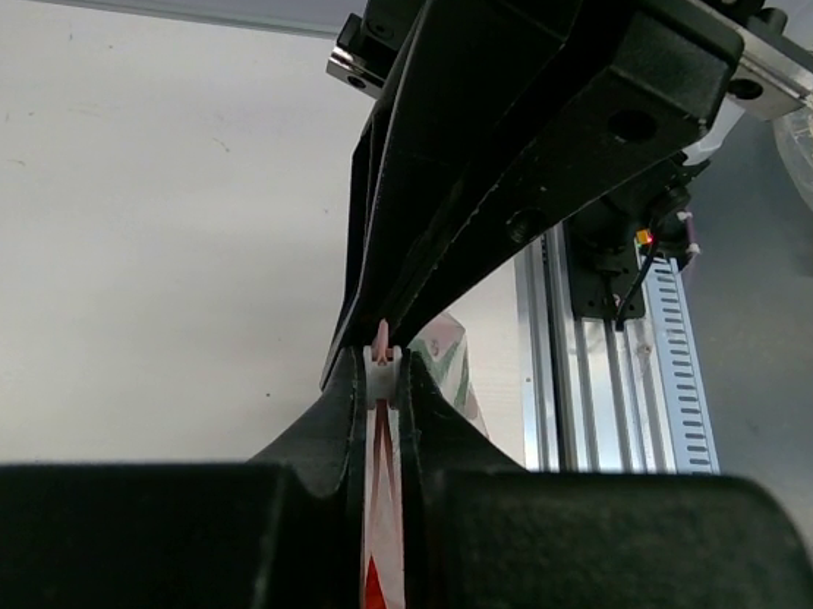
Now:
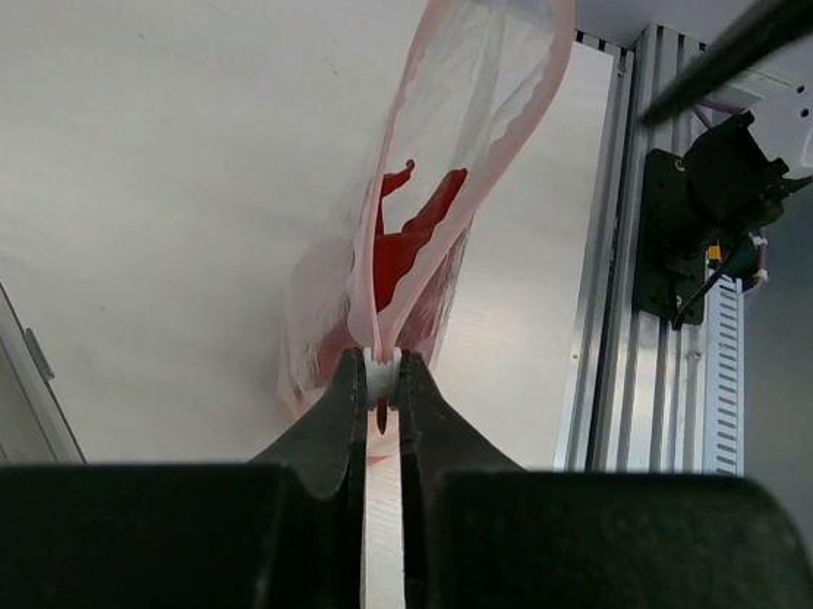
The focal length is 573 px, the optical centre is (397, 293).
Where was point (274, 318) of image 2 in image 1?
[216, 423]
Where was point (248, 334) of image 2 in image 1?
[193, 447]
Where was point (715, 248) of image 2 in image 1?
[642, 232]
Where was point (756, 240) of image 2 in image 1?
[681, 215]
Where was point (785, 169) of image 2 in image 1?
[684, 157]
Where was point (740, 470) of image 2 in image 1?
[713, 454]
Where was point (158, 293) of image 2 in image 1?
[93, 429]
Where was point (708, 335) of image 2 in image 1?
[653, 326]
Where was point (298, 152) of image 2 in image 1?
[206, 243]
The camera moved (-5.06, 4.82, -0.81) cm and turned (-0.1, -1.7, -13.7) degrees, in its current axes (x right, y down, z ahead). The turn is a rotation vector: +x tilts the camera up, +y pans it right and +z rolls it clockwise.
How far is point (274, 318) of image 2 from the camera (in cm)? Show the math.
In image 1: (216, 423)
Lens distortion: small
With the camera's turn undone = (216, 423) rotated by (0.1, 1.7, 13.7) degrees = (209, 377)
Disparity in x = 209 - 274 = -65 px
Pixels from centre = 209 - 397 = -188 px
Depth = (focal length * move right - pixels from centre * move ahead) / disparity = (573 * (-5.06) - (-188) * (-0.81)) / (-65) = (-2899.38 - 152.28) / (-65) = -3051.66 / (-65) = 46.9 cm
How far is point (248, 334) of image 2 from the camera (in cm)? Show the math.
In image 1: (193, 447)
Lens distortion: small
With the camera's turn undone = (193, 447) rotated by (0.1, 1.7, 13.7) degrees = (182, 394)
Disparity in x = 182 - 248 = -66 px
Pixels from centre = 182 - 397 = -215 px
Depth = (focal length * move right - pixels from centre * move ahead) / disparity = (573 * (-5.06) - (-215) * (-0.81)) / (-66) = (-2899.38 - 174.15) / (-66) = -3073.53 / (-66) = 46.6 cm
